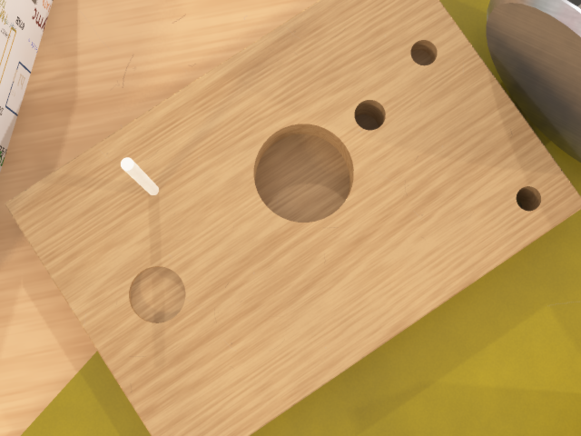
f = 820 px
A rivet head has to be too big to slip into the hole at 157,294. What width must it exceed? approx. 2.1 centimeters
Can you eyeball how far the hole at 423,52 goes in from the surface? approx. 1.2 centimeters
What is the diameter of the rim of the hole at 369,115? approx. 1.2 centimeters
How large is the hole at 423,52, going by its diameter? approx. 1.0 centimeters
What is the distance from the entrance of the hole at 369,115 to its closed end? approx. 2.3 centimeters
